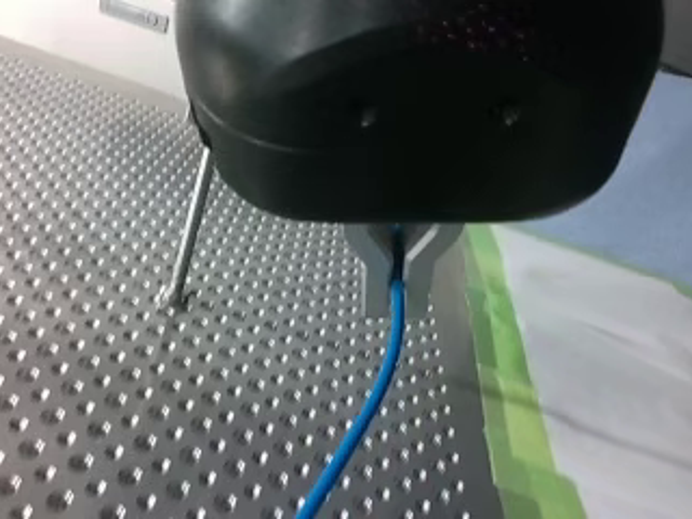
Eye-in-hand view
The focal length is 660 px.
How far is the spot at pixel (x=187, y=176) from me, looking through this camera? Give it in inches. 21.7 in
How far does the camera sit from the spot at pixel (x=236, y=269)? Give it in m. 0.441 m
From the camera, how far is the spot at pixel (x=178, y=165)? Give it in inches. 22.4 in
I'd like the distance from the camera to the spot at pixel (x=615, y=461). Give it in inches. 15.8 in
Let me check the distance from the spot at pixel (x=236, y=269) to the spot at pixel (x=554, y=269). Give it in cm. 36.7 cm
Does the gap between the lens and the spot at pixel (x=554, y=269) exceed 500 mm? yes
